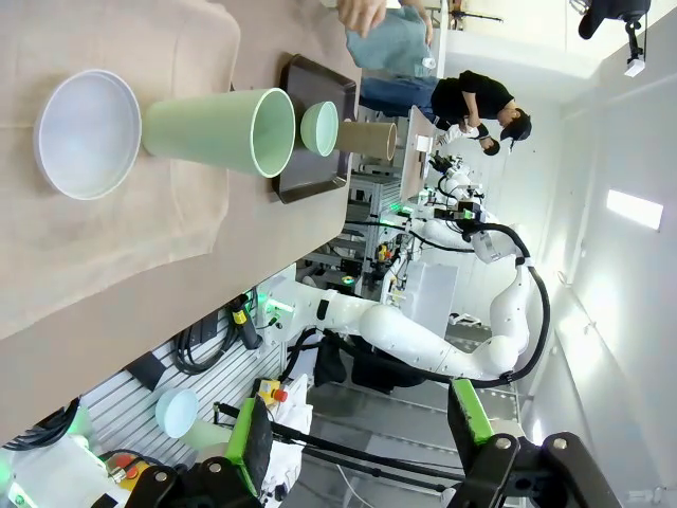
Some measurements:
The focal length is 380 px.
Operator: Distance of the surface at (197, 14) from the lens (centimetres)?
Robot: roughly 41.4 cm
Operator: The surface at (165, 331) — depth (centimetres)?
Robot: roughly 56.4 cm
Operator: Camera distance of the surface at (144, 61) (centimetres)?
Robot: roughly 36.4 cm
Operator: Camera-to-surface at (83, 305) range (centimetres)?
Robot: roughly 39.4 cm
